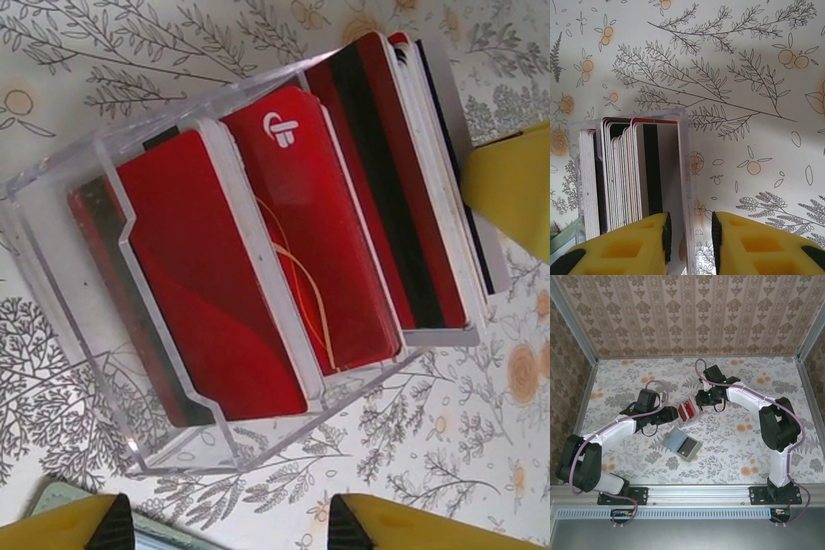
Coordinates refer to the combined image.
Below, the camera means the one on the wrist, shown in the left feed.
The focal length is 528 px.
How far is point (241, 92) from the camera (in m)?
0.153
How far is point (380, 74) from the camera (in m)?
0.140
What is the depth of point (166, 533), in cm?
18.8
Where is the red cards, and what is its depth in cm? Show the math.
Location: (243, 257)
Edges: (149, 150), (254, 419)
Apparent span = sqrt((254 - 149)^2 + (419 - 150)^2) = 289 px
True span: about 8.3 cm
Distance from the camera = focal length * true span / apparent span = 528 * 8.3 / 289 = 15.2 cm
